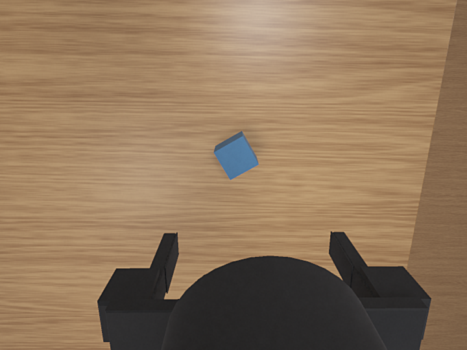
Tell me how far into the scene the cube at pixel <235, 155> sits, measured from the camera.

437 mm

Relative to the hand, does point <348, 128> fall on the left or right?

Right

how far point <46, 118> from gripper fingers

426 mm

Along the approach vector, what's the offset from the TCP to point <39, 181>?

328 mm

what's the forward distance to point <348, 128> from the fingertips along the gripper's pointing direction

327 mm

Sideways move to line up with point <39, 181>, please.

Left: 293 mm

